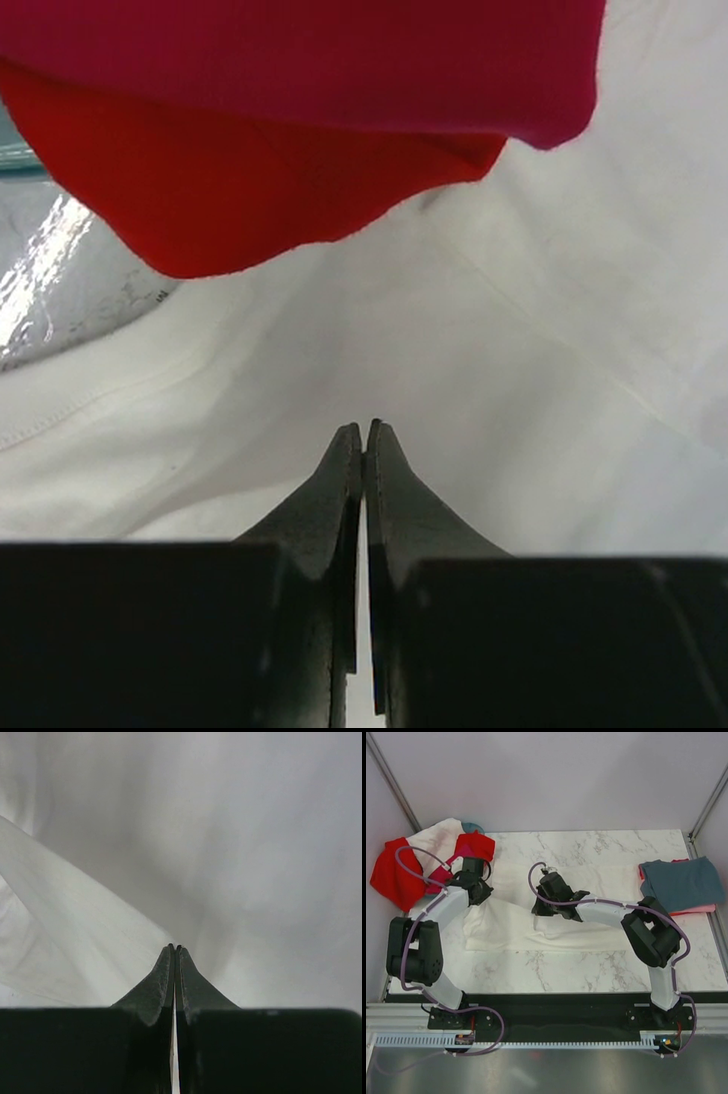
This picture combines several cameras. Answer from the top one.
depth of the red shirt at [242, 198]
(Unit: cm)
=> 10.2 cm
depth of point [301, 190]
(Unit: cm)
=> 10.3 cm
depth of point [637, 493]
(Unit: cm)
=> 27.5 cm
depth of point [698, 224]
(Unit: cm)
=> 24.9 cm
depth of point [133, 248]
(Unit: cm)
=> 11.0 cm
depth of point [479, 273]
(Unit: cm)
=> 22.5 cm
